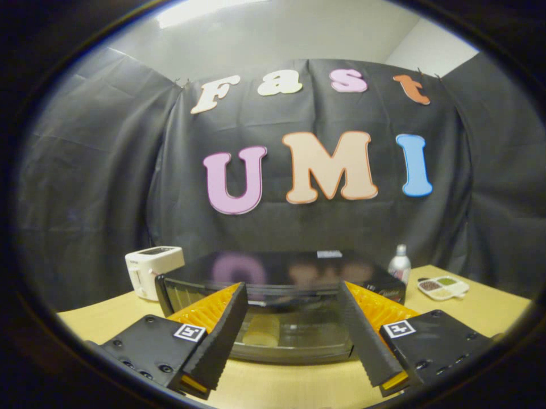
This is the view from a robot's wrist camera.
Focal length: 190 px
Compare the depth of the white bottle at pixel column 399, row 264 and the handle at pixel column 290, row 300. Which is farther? the white bottle
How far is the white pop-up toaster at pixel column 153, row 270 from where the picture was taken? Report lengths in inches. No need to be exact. approximately 16 inches
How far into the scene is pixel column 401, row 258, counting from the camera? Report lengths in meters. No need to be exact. approximately 0.36 meters
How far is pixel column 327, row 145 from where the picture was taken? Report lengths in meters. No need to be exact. approximately 0.66 meters
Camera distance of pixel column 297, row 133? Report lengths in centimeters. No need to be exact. approximately 69 centimeters
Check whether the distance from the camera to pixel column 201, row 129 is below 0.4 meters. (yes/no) no
